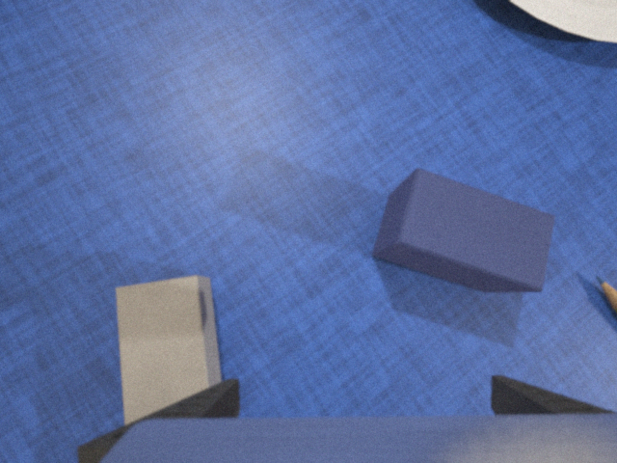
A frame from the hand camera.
> How far the fingers are from the block seen at (166,342)? Answer in a sentence.
The gap is 3.8in.
> How far must the end effector move forward until its tips are level with the block seen at (465,234)? Tell me briefly.
1.8in forward.
> How far laterally do the gripper fingers have to travel to be aligned with the block seen at (465,234)? Tell me briefly.
2.0in right to line up with the block seen at (465,234).
> What lateral correction lines the TCP up with the spot at (224,343)? Tell me briefly.
About 2.8in left, I think.
> What is the forward (approach-axis) distance from the jaw tips to the spot at (224,343)? Tell me briefly.
Roughly 2.6in.
